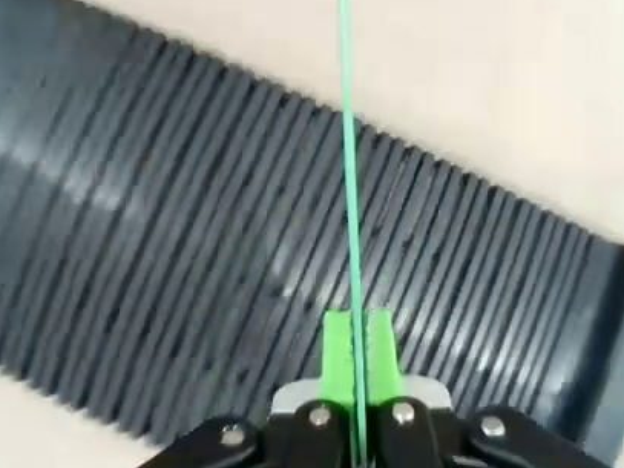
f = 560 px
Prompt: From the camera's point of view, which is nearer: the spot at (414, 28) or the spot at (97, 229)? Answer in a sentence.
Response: That's the spot at (97, 229).

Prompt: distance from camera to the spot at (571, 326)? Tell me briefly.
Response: Roughly 262 millimetres.

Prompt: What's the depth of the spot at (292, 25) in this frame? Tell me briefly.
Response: About 275 millimetres.

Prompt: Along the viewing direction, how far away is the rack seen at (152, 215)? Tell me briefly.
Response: 245 millimetres or so.

